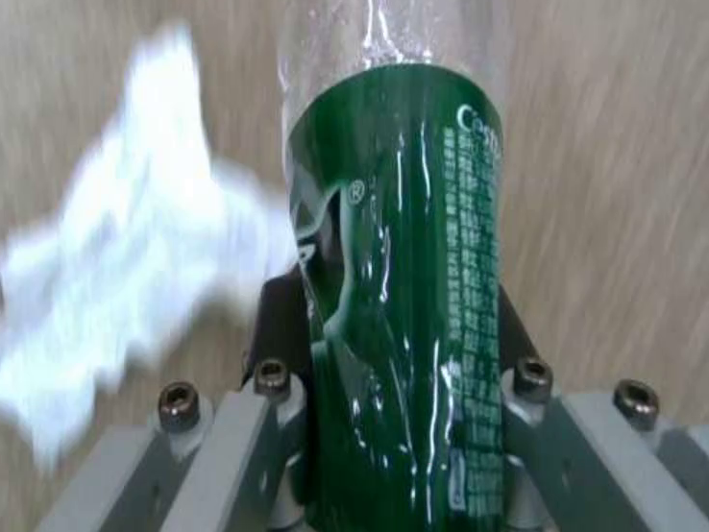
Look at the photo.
| camera range to pixel (705,69) | 18.5 cm. |
| camera depth of pixel (576,8) | 19.1 cm. |
| pixel (140,108) rearward offset from pixel (39,369) | 2.7 cm. |
| distance from camera to pixel (615,140) | 17.4 cm. |
| pixel (579,263) z distance from camera | 16.8 cm. |
| depth to pixel (256,51) | 18.8 cm. |
| direct distance pixel (705,69)–pixel (140,108) | 21.5 cm. |
